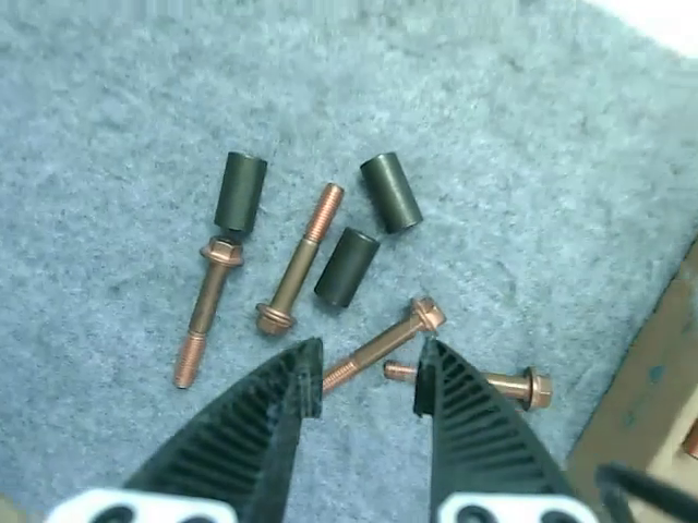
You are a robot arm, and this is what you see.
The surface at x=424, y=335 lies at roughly 23 centimeters from the camera.
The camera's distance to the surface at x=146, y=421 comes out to 24 centimeters.
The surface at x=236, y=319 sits 24 centimeters from the camera.
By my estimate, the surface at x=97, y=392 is 24 centimeters from the camera.
